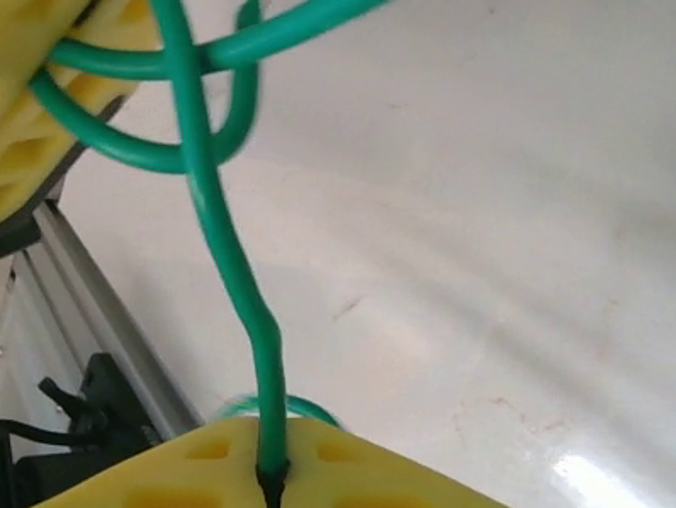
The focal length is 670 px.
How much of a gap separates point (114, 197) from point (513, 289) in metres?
0.30

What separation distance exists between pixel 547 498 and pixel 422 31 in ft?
0.51

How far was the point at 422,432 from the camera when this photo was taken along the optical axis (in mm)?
224

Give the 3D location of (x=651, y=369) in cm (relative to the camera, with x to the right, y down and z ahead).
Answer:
(7.6, 2.8, 17.4)

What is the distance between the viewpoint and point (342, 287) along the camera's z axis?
257 millimetres

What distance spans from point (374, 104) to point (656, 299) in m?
0.12

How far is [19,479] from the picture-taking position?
29.7 cm

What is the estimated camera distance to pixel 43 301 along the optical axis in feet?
1.65

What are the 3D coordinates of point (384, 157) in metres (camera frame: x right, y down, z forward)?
(0.017, -0.036, 0.247)

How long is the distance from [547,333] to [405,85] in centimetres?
10.1

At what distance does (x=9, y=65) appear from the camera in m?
0.06

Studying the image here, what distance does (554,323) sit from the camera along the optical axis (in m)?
0.19

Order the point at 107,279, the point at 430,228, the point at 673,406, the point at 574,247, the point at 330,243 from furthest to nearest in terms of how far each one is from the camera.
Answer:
1. the point at 107,279
2. the point at 330,243
3. the point at 430,228
4. the point at 574,247
5. the point at 673,406

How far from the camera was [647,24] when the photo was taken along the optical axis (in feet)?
0.59

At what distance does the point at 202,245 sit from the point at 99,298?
132mm

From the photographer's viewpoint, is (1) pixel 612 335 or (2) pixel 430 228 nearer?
(1) pixel 612 335

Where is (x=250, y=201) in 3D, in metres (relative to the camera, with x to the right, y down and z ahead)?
(-0.041, -0.025, 0.308)

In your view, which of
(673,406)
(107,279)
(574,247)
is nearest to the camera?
(673,406)

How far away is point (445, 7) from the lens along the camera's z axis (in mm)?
230

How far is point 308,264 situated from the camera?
27.3 centimetres

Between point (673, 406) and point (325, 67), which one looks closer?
point (673, 406)

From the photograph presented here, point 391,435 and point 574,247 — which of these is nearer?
point 574,247

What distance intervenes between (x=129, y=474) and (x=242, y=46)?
0.05 meters
